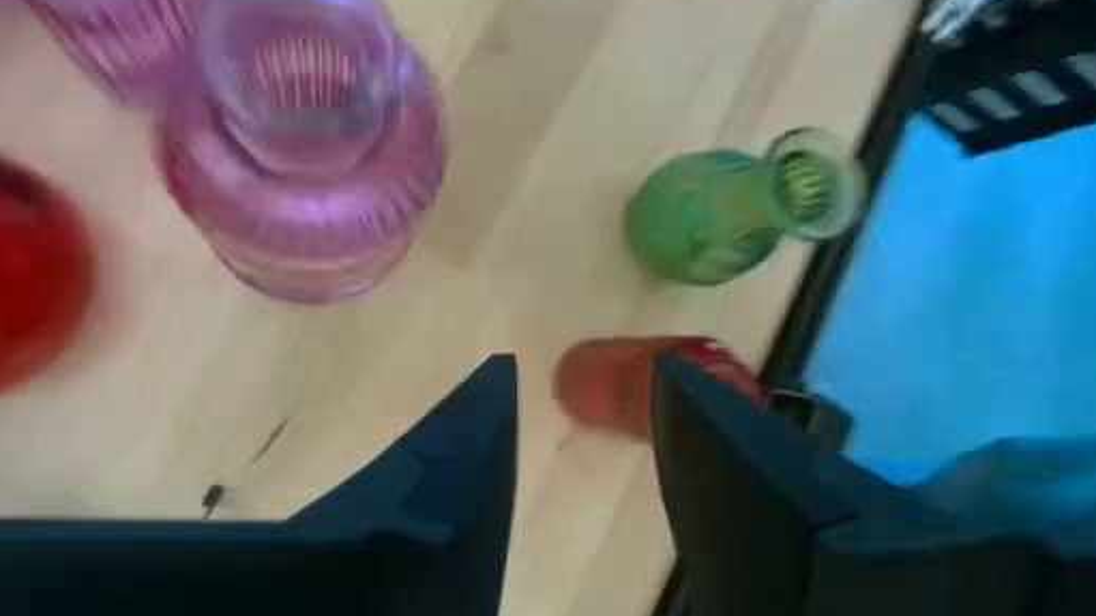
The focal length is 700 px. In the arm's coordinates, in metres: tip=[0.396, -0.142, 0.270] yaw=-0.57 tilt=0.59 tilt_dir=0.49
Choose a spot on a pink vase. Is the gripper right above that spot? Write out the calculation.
Pink vase: pixel (303, 155)
Where the gripper would land: (379, 374)
Offset right in the picture ≈ -0.043 m
Offset up in the picture ≈ 0.043 m
Picture right, in the arm's axes = (cos(yaw), sin(yaw)) = (cos(-0.57), sin(-0.57)) = (0.842, -0.540)
Picture up, in the arm's axes = (-sin(yaw), cos(yaw)) = (0.540, 0.842)
Move = offset right * picture right + offset up * picture up = -0.043 * (0.842, -0.540) + 0.043 * (0.540, 0.842) = (-0.013, 0.059) m
Goal = tip + move = (0.396, -0.142) + (-0.013, 0.059) = (0.383, -0.083) m
Length of the move = sqrt((-0.013)^2 + 0.059^2) = 0.060 m
Lined up (within 0.02 m)? 0.060 >= 0.02, so no
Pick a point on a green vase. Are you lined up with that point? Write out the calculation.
Green vase: pixel (713, 211)
Where the gripper would land: (379, 374)
Offset right in the picture ≈ 0.153 m
Offset up in the picture ≈ 0.080 m
Picture right, in the arm's axes = (cos(yaw), sin(yaw)) = (cos(-0.57), sin(-0.57)) = (0.842, -0.540)
Picture up, in the arm's axes = (-sin(yaw), cos(yaw)) = (0.540, 0.842)
Move = offset right * picture right + offset up * picture up = 0.153 * (0.842, -0.540) + 0.080 * (0.540, 0.842) = (0.172, -0.015) m
Goal = tip + move = (0.396, -0.142) + (0.172, -0.015) = (0.568, -0.157) m
Length of the move = sqrt(0.172^2 + (-0.015)^2) = 0.173 m
Lined up (within 0.02 m)? 0.173 >= 0.02, so no
